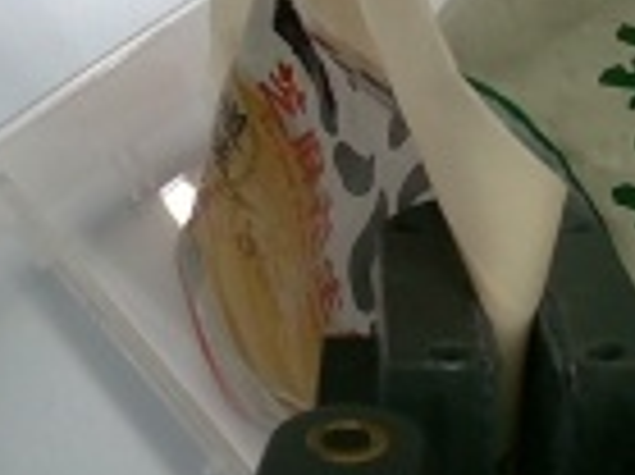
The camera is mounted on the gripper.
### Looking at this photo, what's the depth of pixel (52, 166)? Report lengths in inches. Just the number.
9.0

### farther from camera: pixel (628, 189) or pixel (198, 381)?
pixel (198, 381)

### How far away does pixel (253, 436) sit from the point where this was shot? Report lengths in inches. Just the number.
8.8

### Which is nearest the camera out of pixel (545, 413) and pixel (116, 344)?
pixel (545, 413)

